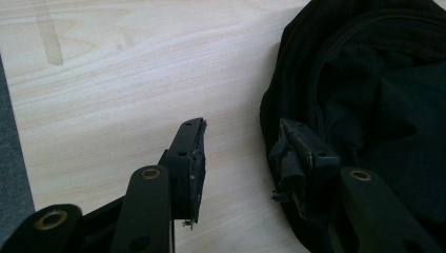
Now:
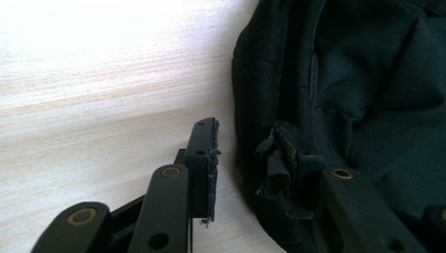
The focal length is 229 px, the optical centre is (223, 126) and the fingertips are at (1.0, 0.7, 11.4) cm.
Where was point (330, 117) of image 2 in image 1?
[338, 148]
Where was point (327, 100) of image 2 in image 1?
[333, 136]
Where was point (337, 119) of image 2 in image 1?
[343, 149]
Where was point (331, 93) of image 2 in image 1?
[335, 130]
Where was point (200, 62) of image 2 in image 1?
[234, 117]
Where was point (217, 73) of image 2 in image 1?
[247, 123]
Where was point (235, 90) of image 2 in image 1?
[263, 133]
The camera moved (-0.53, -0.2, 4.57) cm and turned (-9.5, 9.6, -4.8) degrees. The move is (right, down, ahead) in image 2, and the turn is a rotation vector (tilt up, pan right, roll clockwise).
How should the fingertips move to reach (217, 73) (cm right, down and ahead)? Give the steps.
In image 1: (247, 123)
Lens distortion: small
Corrected for the turn = (247, 123) rotated by (9.5, -9.6, 4.8) degrees = (210, 85)
Parallax in y = 85 - 73 = 12 px
Pixels from centre = 85 - 126 = -41 px
Depth = (focal length * move down - pixels from centre * move ahead) / parallax = (229 * (-0.2) - (-41) * 4.57) / 12 = (-45.8 - (-187.37)) / 12 = 141.57 / 12 = 11.8 cm
Right of the camera = (x - centre x) * depth / focal length = (217 - 223) * 11.8 / 229 = -0.3 cm
Down from the camera = (y - centre y) * depth / focal length = (73 - 126) * 11.8 / 229 = -2.7 cm
Offset = (right, down, depth) - fingertips = (-0.3, -2.7, 11.8) - (1.0, 0.7, 11.4) = (-1.3, -3.4, 0.4) cm
Is that point where the fingertips would close? no
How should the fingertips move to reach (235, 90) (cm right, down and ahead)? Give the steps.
In image 1: (263, 133)
Lens distortion: small
Corrected for the turn = (263, 133) rotated by (9.5, -9.6, 4.8) degrees = (225, 97)
Parallax in x = 225 - 235 = -10 px
Pixels from centre = 225 - 223 = 2 px
Depth = (focal length * move right - pixels from centre * move ahead) / parallax = (229 * (-0.53) - 2 * 4.57) / (-10) = (-121.37 - 9.14) / (-10) = -130.51 / (-10) = 13.1 cm
Right of the camera = (x - centre x) * depth / focal length = (235 - 223) * 13.1 / 229 = 0.7 cm
Down from the camera = (y - centre y) * depth / focal length = (90 - 126) * 13.1 / 229 = -2.1 cm
Offset = (right, down, depth) - fingertips = (0.7, -2.1, 13.1) - (1.0, 0.7, 11.4) = (-0.3, -2.8, 1.7) cm
Is that point where the fingertips would close? no
